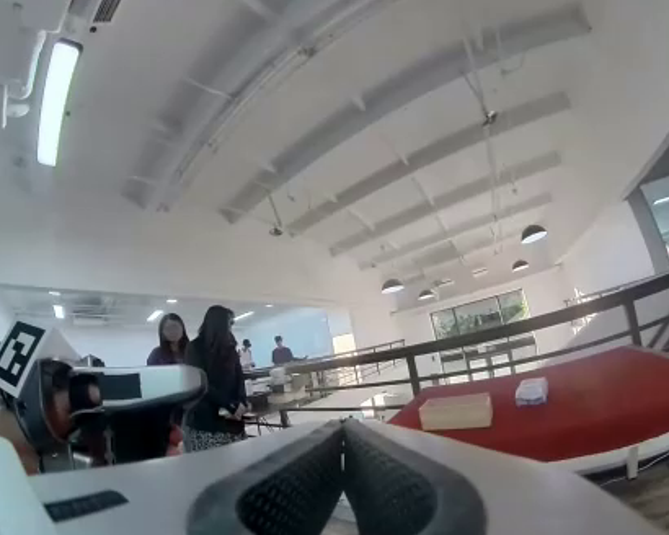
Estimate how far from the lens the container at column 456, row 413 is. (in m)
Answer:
~0.68m.
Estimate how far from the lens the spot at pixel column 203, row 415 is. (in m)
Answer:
~1.33m.
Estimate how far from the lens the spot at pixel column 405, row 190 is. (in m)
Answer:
~4.87m.
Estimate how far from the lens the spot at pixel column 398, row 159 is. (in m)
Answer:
~4.02m.
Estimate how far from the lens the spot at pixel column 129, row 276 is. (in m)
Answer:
~2.93m.
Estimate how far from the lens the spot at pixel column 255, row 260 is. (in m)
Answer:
~4.81m.
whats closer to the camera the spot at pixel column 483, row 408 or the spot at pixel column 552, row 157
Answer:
The spot at pixel column 483, row 408.
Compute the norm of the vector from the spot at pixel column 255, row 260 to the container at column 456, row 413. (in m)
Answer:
~4.63m.
